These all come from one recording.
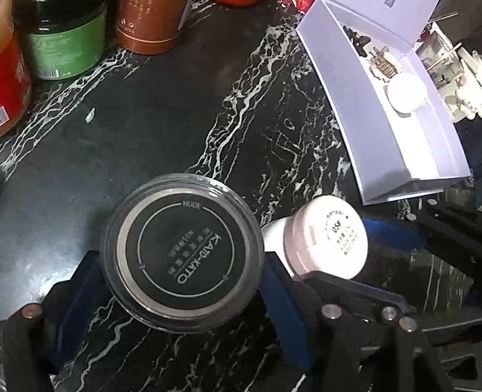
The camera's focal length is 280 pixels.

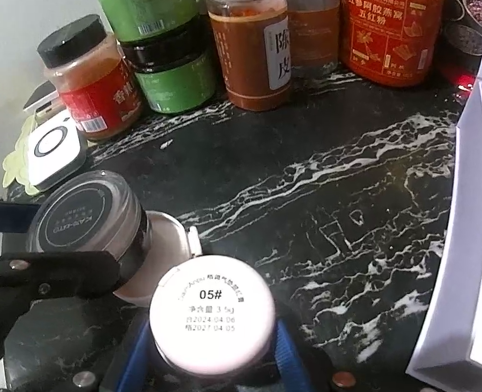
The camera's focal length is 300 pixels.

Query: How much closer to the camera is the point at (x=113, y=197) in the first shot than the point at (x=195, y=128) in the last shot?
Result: 97 millimetres
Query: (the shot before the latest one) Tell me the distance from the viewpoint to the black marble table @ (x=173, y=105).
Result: 196 millimetres
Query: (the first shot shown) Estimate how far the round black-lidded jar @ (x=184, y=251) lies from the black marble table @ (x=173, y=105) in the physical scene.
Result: 132 millimetres
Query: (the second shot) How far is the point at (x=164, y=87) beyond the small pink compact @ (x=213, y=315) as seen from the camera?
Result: 138 millimetres
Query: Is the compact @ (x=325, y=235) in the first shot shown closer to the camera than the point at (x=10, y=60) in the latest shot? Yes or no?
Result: yes
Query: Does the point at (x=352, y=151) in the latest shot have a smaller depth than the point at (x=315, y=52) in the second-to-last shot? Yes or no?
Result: yes
